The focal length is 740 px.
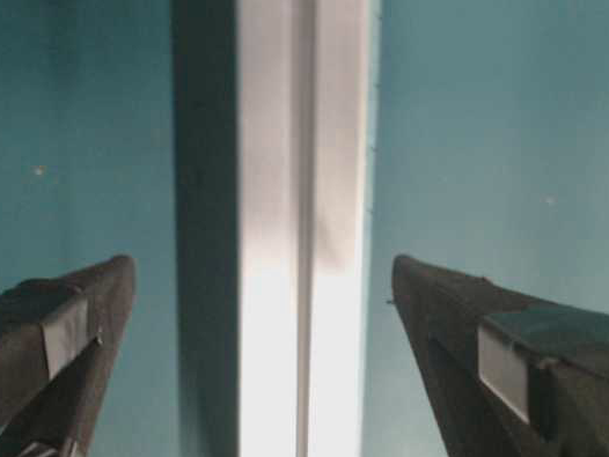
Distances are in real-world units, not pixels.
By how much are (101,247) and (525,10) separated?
0.467 ft

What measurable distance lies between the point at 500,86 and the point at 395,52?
32mm

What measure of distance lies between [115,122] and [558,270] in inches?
5.58

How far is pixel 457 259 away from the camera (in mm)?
229

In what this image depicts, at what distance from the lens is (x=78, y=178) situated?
0.220 meters

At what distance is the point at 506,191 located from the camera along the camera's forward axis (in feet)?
0.736

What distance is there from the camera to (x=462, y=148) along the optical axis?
22.1cm

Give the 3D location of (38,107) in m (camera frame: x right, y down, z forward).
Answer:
(-0.079, -0.036, 0.214)

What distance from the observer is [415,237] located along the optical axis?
22.7 cm

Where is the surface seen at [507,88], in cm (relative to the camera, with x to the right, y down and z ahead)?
(5.9, -4.1, 21.7)

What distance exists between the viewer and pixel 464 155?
22.2cm

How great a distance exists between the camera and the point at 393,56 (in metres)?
0.213

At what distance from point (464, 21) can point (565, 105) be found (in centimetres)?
3.8

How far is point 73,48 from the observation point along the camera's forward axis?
0.211m

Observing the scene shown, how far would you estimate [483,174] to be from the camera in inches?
8.78

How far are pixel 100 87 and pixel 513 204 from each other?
0.128 meters

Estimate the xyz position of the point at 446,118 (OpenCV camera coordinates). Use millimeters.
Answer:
(41, -32, 218)
